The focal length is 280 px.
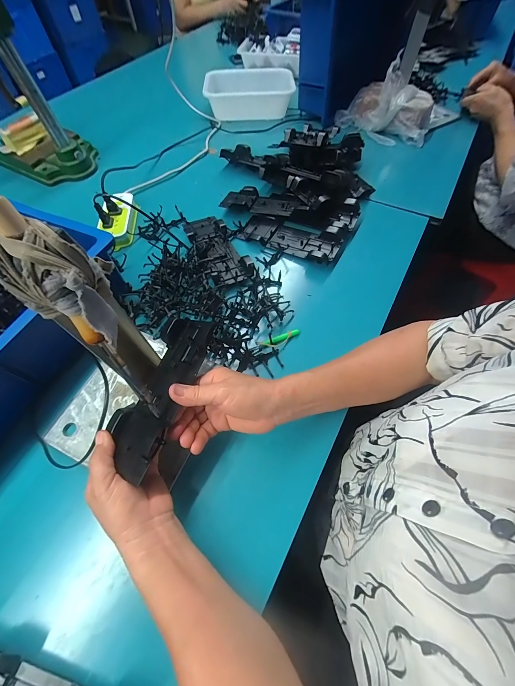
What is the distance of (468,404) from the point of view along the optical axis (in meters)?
0.219

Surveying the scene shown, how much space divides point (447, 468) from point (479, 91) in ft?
3.387

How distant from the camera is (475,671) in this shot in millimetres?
145

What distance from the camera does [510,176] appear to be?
66.7 cm

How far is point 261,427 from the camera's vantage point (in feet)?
1.016

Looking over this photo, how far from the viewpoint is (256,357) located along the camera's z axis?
0.423 m

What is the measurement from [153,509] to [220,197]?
580mm

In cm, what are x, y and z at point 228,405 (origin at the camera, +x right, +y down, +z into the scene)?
(-3.0, 6.6, 29.1)

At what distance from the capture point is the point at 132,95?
738 millimetres

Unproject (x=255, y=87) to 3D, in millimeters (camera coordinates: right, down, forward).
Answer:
(-6, -701, 759)

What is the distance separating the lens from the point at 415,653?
0.172 m

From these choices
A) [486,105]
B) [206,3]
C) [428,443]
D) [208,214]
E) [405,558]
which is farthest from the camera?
[206,3]

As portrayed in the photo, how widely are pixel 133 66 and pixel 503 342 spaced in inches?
40.81

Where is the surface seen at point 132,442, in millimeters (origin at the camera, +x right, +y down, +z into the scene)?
(-133, 106, 296)

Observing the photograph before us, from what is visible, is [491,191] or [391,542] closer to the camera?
[391,542]

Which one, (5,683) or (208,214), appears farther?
(208,214)

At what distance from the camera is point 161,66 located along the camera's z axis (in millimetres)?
724

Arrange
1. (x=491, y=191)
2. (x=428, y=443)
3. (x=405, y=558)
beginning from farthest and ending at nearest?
(x=491, y=191) > (x=428, y=443) > (x=405, y=558)

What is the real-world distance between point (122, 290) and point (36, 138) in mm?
527

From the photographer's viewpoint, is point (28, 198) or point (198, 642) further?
point (28, 198)

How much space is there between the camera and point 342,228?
51.2 centimetres

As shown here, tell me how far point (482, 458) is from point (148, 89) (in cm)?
102.3

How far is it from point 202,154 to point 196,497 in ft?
2.426
